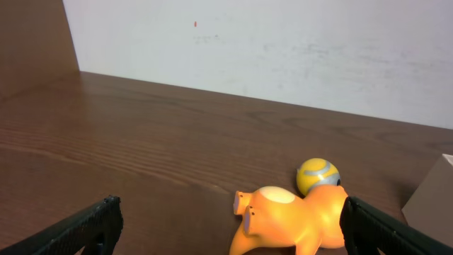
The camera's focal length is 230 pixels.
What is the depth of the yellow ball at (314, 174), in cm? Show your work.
True size ~ 5.4 cm
Endpoints: (296, 180), (335, 168)
Apparent size = sqrt((335 - 296)**2 + (180 - 168)**2) = 41 px
Distance from the camera = focal length * true size / apparent size = 230 * 5.4 / 41 = 30.3 cm
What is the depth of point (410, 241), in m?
0.06
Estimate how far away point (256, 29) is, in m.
0.52
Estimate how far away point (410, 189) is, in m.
0.37
